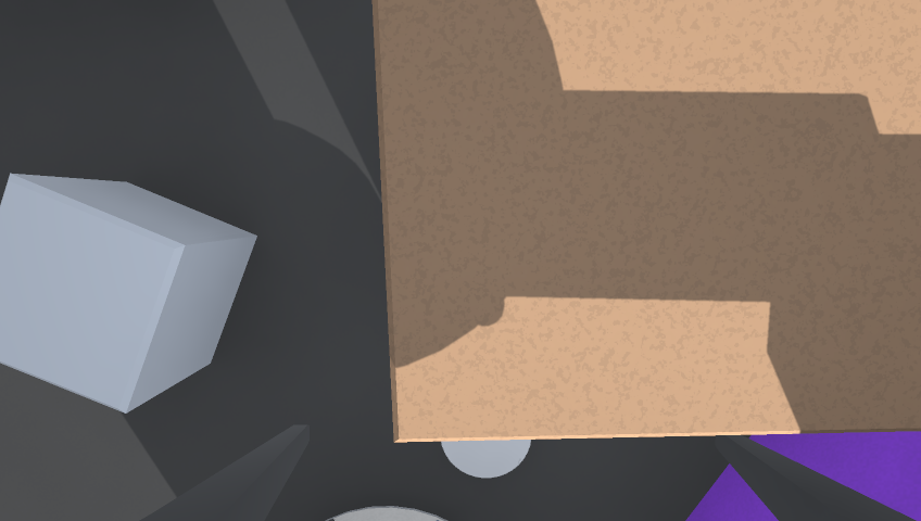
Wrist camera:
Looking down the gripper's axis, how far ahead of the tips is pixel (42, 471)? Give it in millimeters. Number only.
30
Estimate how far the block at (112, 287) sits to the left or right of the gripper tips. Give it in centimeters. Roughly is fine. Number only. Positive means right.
-8
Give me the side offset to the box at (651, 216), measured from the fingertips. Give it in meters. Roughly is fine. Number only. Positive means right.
0.01
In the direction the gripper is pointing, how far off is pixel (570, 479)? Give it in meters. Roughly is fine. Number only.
0.03
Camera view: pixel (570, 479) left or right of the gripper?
right
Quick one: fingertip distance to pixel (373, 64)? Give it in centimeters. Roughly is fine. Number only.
10
